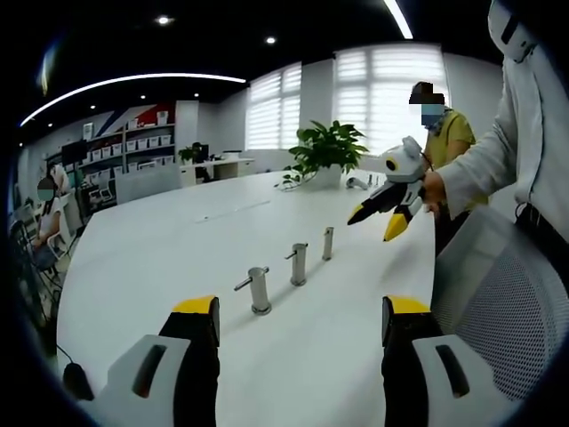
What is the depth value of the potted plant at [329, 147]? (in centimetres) 83 cm
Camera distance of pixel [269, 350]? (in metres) 0.17 m
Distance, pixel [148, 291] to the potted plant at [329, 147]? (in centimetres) 85 cm
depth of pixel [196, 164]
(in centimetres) 279 cm
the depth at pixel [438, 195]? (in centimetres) 29 cm
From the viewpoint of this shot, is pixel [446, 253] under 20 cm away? no
